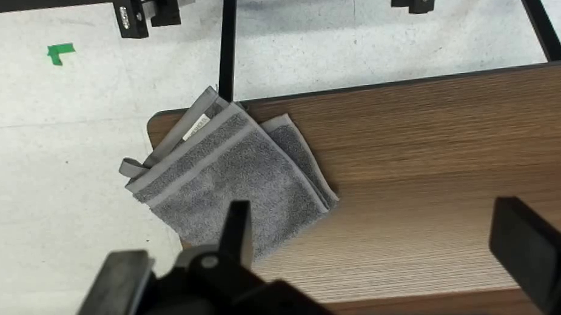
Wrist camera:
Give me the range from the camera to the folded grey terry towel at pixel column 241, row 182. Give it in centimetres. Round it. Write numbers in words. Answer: Forty-nine centimetres
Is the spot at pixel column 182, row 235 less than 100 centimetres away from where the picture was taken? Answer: Yes
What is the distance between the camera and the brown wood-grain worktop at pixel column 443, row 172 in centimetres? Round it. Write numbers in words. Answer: Forty-eight centimetres
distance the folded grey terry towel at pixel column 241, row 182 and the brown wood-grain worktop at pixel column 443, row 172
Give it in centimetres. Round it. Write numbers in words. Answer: Twenty-two centimetres
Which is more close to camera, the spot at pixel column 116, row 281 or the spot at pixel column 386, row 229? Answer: The spot at pixel column 116, row 281
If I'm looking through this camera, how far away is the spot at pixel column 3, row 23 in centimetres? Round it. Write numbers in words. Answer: One hundred fifteen centimetres
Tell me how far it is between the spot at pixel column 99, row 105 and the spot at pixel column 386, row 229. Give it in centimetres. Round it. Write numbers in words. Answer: Ninety-five centimetres
